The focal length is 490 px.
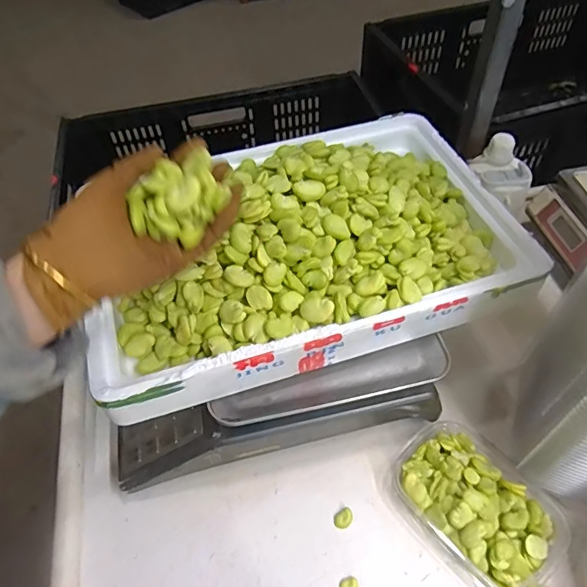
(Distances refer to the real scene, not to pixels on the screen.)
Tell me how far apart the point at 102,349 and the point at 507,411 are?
45.0cm

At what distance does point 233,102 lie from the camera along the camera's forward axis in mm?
991

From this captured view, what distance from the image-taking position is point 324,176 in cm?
48.4

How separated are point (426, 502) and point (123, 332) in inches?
13.55

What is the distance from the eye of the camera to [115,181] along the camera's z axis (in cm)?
34.4

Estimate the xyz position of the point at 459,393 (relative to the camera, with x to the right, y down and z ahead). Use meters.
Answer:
(0.202, 0.121, 0.593)

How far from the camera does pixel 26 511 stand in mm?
1327

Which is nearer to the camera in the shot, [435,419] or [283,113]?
[435,419]

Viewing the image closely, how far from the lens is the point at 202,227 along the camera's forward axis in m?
0.351

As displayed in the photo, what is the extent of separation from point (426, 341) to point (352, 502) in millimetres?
188

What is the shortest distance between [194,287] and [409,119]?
39.0 cm

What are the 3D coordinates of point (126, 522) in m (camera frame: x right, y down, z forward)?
(-0.176, 0.241, 0.513)

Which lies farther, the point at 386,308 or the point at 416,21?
the point at 416,21

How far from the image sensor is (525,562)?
450 mm

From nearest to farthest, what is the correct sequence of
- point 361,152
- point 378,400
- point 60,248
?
1. point 60,248
2. point 378,400
3. point 361,152

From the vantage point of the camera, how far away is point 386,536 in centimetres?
49.5

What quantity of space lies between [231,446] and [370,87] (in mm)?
866

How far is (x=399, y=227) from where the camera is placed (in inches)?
18.68

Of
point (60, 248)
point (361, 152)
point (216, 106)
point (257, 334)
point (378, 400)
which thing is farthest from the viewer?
point (216, 106)

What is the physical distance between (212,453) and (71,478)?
0.173 m

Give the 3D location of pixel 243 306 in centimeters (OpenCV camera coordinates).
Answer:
(-4.6, 1.2, 44.7)

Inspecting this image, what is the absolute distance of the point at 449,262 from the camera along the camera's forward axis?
1.659 ft

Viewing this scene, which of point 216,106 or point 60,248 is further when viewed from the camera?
point 216,106
